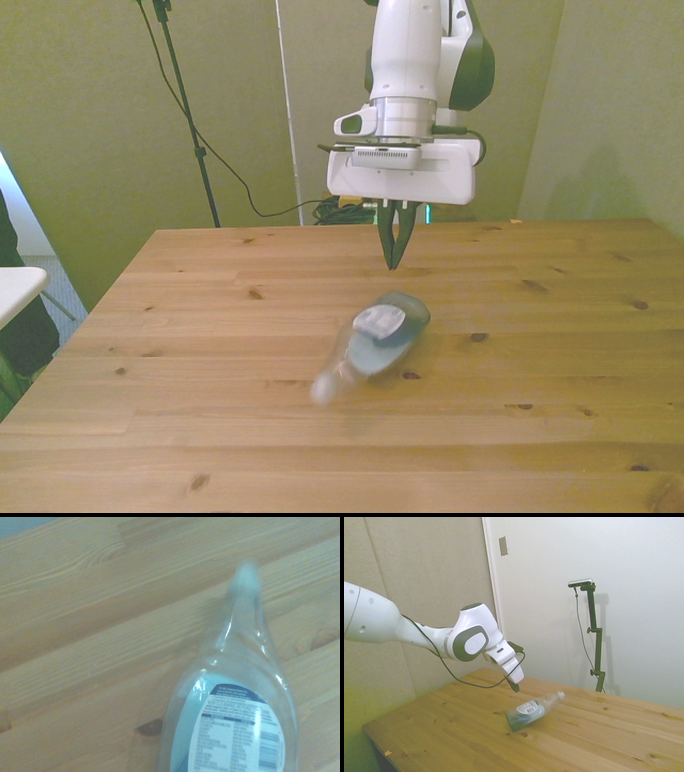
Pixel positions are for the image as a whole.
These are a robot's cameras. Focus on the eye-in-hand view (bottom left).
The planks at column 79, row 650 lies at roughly 329mm from the camera.
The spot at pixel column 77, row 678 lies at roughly 317mm from the camera.
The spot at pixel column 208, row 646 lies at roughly 322mm from the camera.
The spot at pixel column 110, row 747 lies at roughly 290mm from the camera.
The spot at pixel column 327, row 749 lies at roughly 278mm from the camera.
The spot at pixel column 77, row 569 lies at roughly 369mm from the camera.
